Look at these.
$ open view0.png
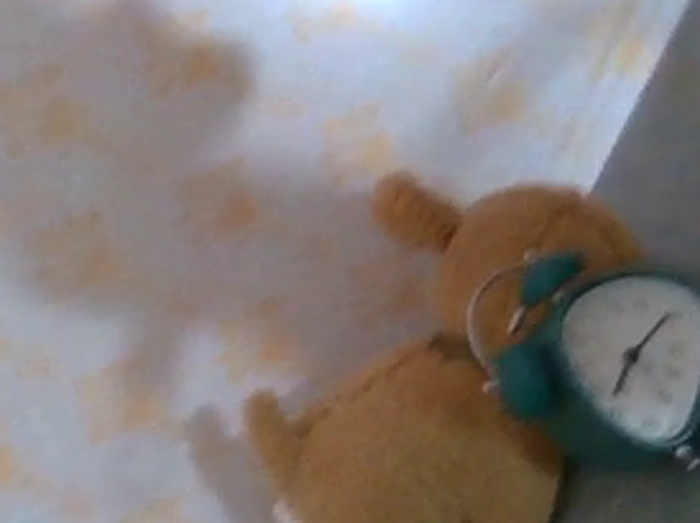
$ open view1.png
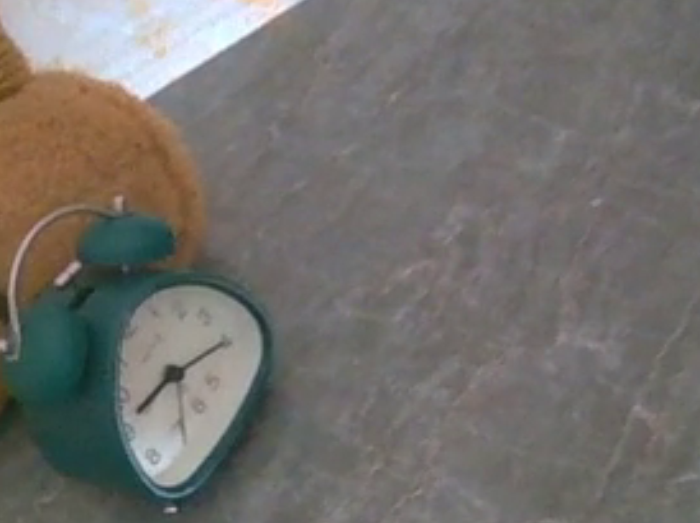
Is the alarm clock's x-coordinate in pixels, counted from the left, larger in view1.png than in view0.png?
no
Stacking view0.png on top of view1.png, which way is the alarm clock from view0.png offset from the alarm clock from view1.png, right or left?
right
